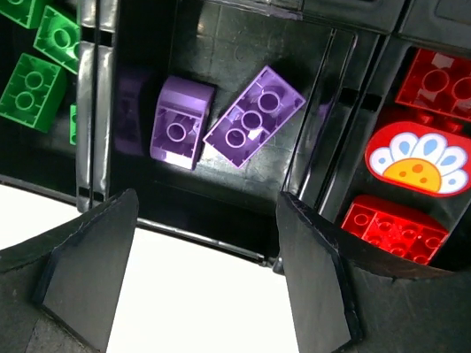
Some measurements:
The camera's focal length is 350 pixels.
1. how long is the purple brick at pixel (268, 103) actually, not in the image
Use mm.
60 millimeters
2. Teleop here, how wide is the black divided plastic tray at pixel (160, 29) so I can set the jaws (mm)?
116 millimeters
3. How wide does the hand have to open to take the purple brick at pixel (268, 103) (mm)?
31 millimeters
